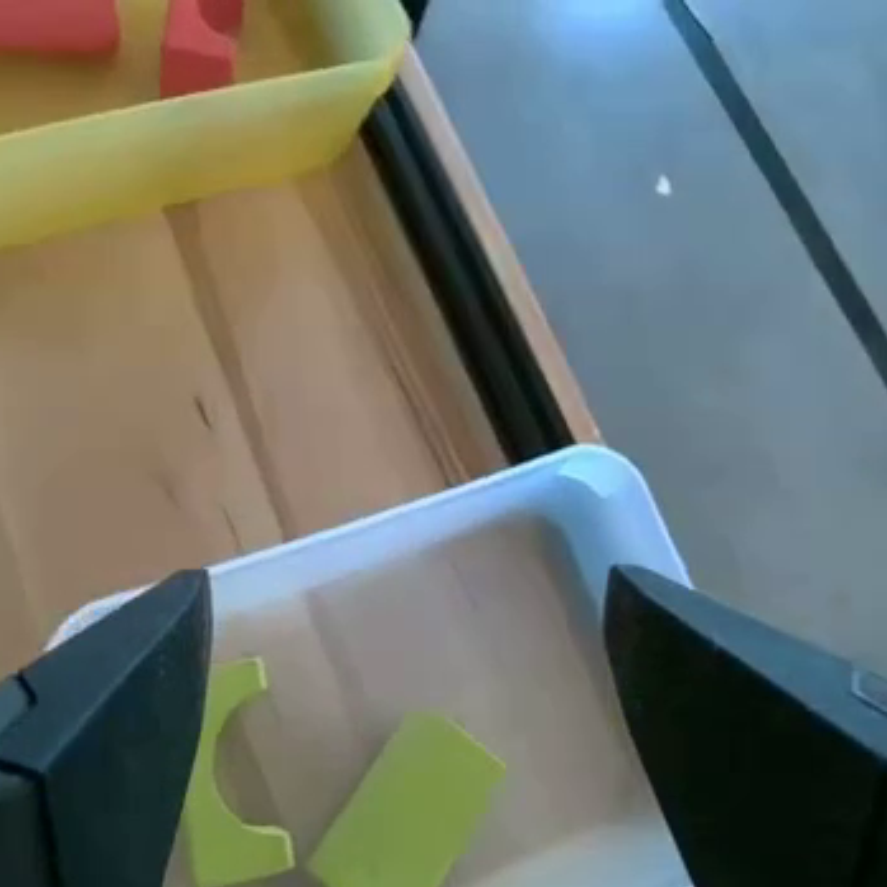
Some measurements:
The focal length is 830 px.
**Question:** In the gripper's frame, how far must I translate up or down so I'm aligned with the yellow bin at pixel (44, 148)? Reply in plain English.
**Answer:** The TCP, moving up or down in the gripper's own frame to center on the yellow bin at pixel (44, 148), needs to go 5.7cm up.

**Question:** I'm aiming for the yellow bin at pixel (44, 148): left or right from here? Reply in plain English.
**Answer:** The yellow bin at pixel (44, 148) lies to the gripper's left.

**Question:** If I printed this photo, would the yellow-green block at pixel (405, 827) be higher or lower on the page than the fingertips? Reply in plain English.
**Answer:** In the photo, the yellow-green block at pixel (405, 827) appears lower than the fingertips.

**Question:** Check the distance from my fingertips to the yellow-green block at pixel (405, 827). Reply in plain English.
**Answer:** The distance separating the yellow-green block at pixel (405, 827) from the fingertips is 17.2cm.

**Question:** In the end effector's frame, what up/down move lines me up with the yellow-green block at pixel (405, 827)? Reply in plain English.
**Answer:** The TCP, moving up or down in gripper coordinates to center on the yellow-green block at pixel (405, 827), needs to go 13.9cm down.

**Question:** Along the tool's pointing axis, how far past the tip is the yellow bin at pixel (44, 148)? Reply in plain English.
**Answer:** Depth-wise, along the approach, the yellow bin at pixel (44, 148) lies in front of the fingers by 19.2cm.

